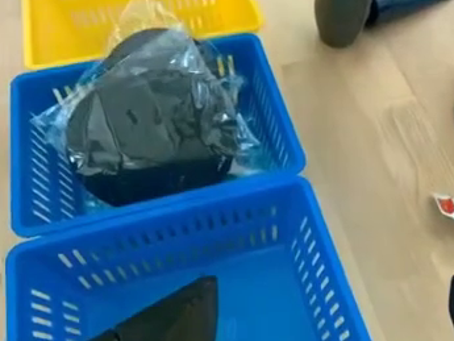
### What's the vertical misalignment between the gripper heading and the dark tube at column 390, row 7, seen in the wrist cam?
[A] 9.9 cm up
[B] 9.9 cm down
A

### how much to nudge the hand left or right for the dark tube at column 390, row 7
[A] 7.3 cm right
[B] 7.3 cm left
A

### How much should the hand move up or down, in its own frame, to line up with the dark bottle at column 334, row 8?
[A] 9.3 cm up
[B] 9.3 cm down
A

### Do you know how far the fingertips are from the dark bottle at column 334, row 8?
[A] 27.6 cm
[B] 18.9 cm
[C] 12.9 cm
A

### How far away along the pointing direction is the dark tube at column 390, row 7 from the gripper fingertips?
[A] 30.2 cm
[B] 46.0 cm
A

